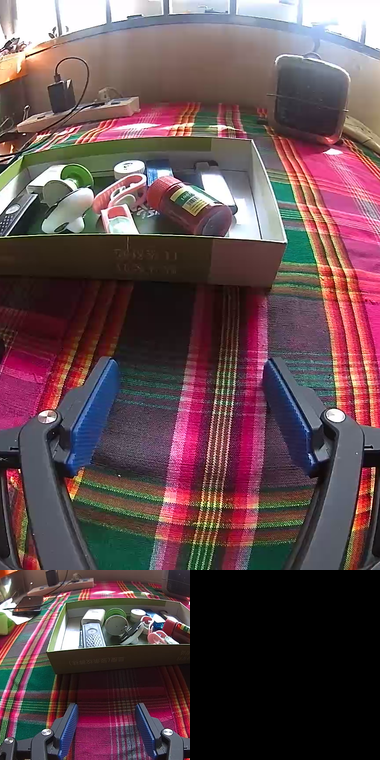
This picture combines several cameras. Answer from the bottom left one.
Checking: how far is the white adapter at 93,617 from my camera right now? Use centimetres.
About 20.0 centimetres.
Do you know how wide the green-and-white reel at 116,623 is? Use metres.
About 0.032 metres.
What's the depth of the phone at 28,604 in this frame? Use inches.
About 11.2 inches.
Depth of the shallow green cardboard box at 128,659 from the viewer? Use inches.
About 5.7 inches.
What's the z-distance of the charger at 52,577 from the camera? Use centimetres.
About 36.9 centimetres.
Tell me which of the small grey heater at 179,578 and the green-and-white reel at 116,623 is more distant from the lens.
The small grey heater.
